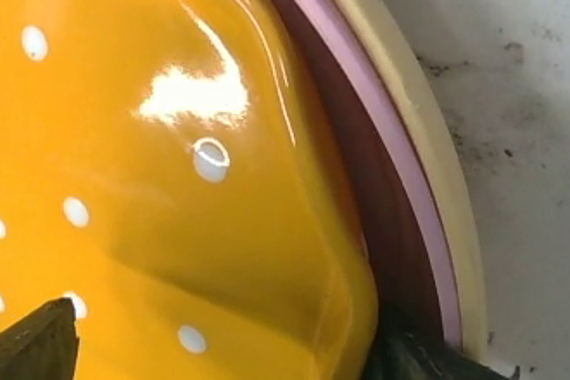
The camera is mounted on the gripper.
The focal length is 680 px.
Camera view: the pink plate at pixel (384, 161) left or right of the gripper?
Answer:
right
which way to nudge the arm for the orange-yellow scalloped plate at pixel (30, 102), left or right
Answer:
left
